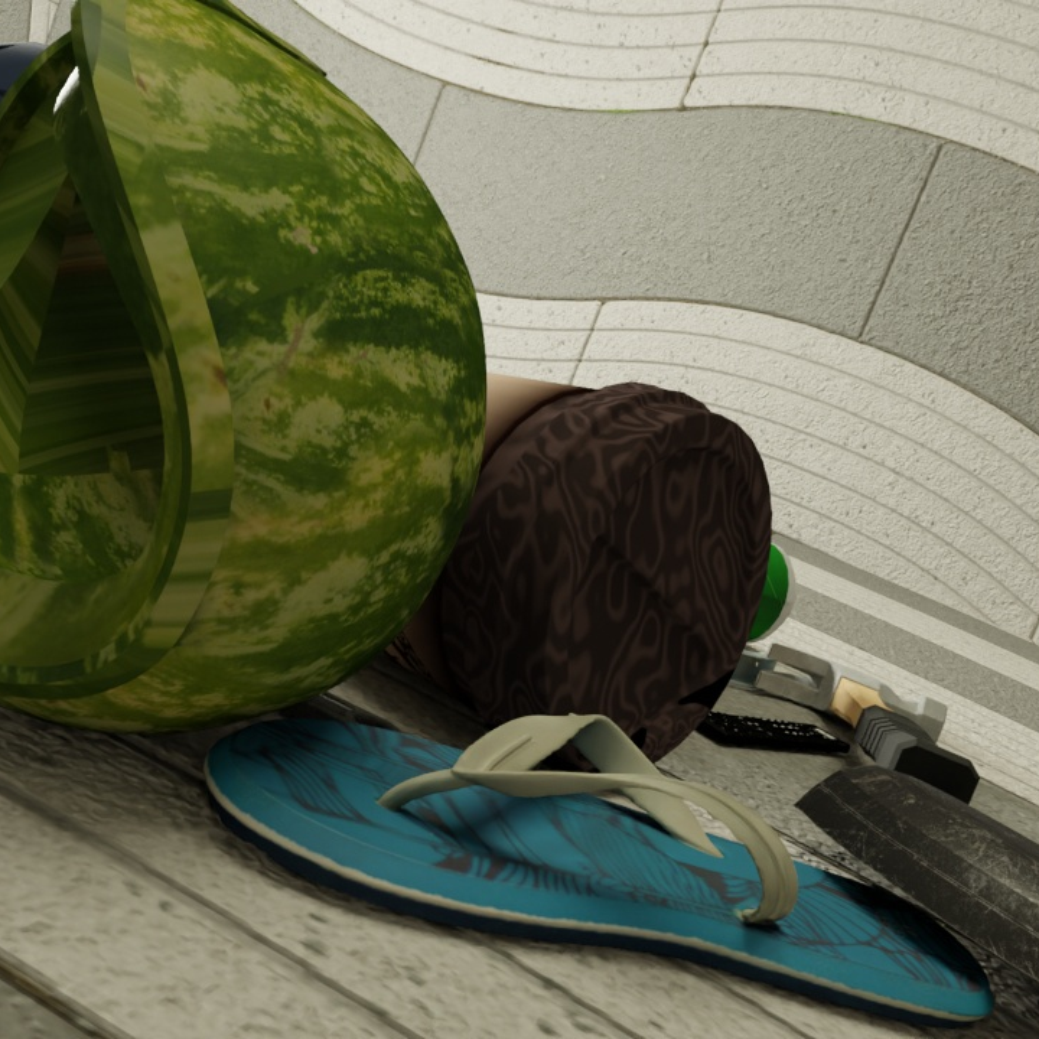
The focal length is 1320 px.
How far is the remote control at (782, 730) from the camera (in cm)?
79.1
